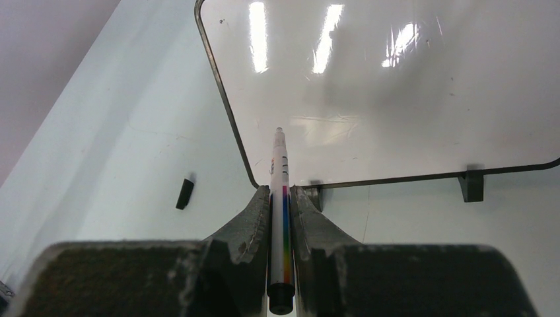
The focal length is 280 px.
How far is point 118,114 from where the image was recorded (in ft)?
1.666

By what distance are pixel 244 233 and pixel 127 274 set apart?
0.178 feet

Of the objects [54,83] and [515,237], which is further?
[54,83]

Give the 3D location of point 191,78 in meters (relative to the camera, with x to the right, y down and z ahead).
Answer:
(-0.153, -0.136, 0.476)

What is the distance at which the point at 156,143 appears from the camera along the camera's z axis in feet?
1.469

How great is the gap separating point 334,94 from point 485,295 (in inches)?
10.19

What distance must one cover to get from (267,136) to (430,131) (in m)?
0.164

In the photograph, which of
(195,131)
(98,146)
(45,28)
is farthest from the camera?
(45,28)

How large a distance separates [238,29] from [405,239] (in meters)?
0.259

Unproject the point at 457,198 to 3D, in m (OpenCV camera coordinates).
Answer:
(0.173, 0.038, 0.279)

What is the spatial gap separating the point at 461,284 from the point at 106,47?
2.450ft

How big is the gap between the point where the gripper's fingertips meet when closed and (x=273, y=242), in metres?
0.048

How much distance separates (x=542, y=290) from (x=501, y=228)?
5.3 cm

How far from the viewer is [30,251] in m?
0.456

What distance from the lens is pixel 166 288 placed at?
0.102 ft

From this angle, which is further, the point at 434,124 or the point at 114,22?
the point at 114,22

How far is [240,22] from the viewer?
0.260 m

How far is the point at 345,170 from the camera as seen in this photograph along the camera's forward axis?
309 mm

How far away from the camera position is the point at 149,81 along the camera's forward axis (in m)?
0.513

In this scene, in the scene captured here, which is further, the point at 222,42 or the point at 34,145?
the point at 34,145

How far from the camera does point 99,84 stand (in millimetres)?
564

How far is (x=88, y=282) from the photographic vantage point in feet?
0.104

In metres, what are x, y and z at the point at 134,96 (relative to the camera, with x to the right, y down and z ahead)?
(-0.268, -0.114, 0.511)

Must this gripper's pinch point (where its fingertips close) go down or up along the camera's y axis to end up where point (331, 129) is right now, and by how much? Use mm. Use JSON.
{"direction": "up", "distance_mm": 48}

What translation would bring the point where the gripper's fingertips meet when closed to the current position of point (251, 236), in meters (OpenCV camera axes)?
(-0.009, 0.005, -0.066)

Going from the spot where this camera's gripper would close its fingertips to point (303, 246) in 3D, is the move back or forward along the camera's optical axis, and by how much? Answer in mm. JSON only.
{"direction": "back", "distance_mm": 75}

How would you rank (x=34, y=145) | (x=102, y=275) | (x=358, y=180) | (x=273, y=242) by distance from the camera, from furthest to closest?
1. (x=34, y=145)
2. (x=358, y=180)
3. (x=273, y=242)
4. (x=102, y=275)
